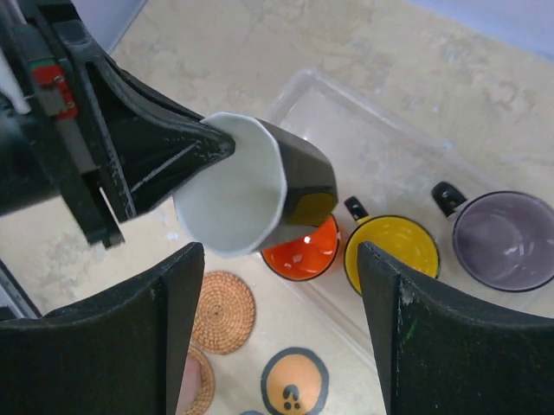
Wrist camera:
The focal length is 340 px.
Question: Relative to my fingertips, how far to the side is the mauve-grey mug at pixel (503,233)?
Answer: right: 24.0 centimeters

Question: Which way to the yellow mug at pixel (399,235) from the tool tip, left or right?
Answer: right

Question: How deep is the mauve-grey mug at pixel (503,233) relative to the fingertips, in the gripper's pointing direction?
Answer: 12.9 centimeters

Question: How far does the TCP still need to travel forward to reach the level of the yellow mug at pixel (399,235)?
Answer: 11.1 centimeters

